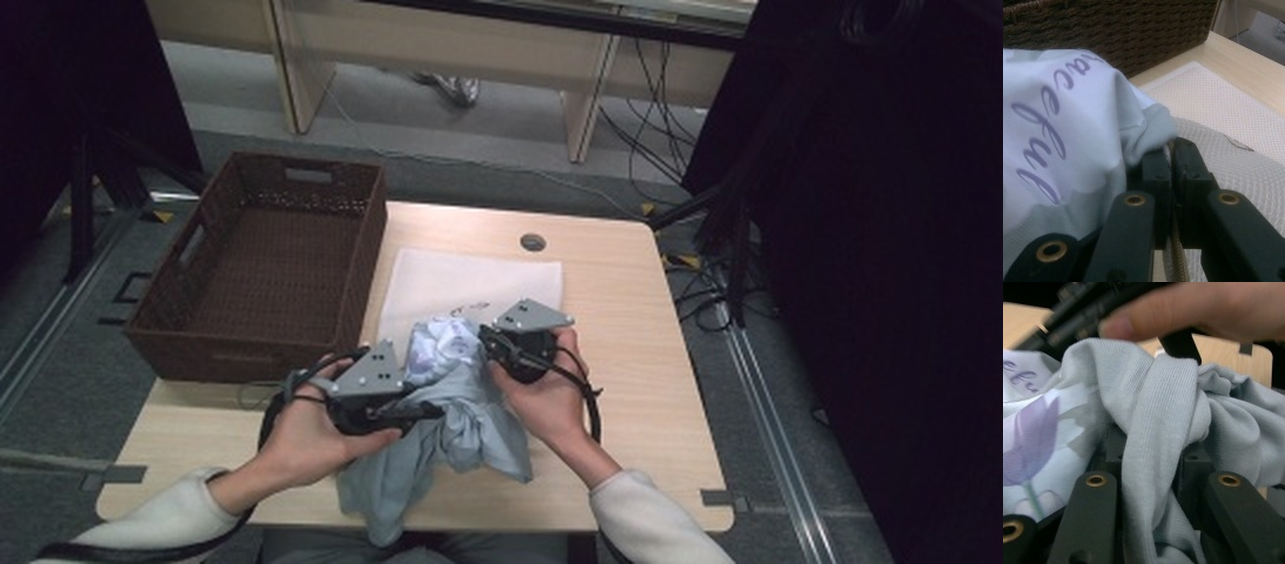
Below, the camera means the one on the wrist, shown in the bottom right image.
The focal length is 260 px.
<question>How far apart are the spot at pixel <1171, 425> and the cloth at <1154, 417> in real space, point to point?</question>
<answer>Roughly 0.6 cm</answer>
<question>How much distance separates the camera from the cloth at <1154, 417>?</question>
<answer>Roughly 8.5 cm</answer>
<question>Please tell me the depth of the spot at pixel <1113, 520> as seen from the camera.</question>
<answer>Roughly 5.9 cm</answer>
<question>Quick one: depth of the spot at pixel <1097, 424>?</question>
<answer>Roughly 10.3 cm</answer>
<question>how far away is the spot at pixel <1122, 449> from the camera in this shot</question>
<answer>Roughly 8.7 cm</answer>
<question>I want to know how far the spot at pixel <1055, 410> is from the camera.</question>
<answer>Roughly 9.5 cm</answer>
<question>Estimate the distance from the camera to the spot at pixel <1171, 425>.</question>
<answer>Roughly 8.5 cm</answer>
